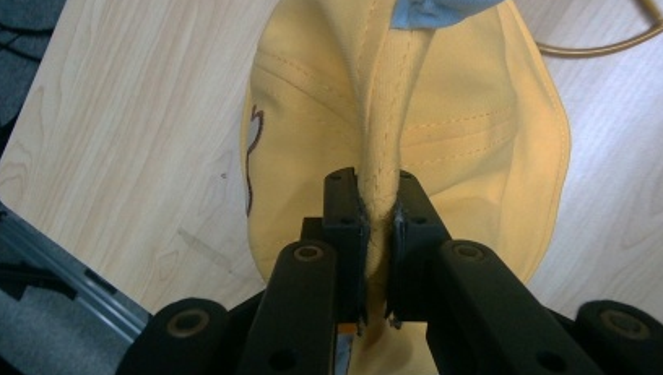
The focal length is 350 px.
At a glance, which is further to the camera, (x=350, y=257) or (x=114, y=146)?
(x=114, y=146)

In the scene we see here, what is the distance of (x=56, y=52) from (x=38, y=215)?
0.151m

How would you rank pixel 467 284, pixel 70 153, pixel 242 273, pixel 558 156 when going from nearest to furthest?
1. pixel 467 284
2. pixel 558 156
3. pixel 242 273
4. pixel 70 153

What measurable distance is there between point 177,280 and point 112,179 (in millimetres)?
106

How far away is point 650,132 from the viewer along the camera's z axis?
22.6 cm

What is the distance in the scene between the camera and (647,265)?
232mm

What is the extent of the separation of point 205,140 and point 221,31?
0.088 m

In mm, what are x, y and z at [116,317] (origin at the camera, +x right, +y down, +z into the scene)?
(-678, 410, 1110)

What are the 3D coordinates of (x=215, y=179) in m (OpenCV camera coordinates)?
(-0.096, -0.007, 0.292)

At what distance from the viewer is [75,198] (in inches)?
12.68

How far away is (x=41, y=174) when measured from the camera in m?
0.328

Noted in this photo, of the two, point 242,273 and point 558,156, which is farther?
point 242,273

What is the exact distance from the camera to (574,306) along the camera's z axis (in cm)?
24.3

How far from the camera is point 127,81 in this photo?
0.992 ft

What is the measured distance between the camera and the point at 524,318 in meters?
0.056

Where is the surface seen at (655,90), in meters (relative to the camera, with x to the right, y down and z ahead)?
(0.209, -0.063, 0.223)

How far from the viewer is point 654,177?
0.227 meters

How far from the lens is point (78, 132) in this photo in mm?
316

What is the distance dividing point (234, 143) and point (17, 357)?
1481 mm

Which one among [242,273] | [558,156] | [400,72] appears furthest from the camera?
[242,273]

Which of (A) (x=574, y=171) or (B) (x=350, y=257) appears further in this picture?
(A) (x=574, y=171)

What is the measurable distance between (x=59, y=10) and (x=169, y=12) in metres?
1.089

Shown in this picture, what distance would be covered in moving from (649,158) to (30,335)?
5.343 ft
